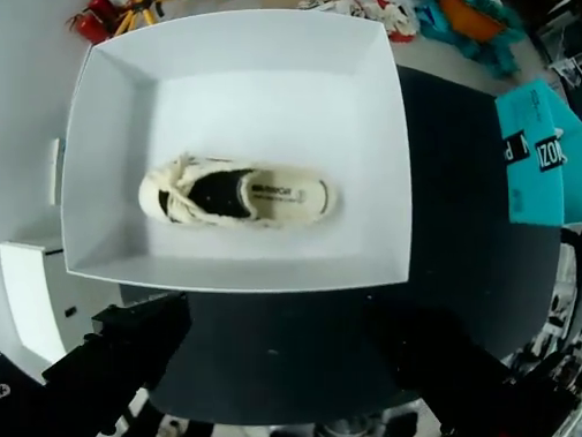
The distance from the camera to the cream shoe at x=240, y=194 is 25.9cm.
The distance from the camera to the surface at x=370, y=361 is 36.5cm.
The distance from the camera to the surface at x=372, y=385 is 36.8cm.
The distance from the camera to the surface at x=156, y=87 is 32.2cm.
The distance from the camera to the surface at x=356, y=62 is 30.5cm.
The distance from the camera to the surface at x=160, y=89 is 32.3cm.
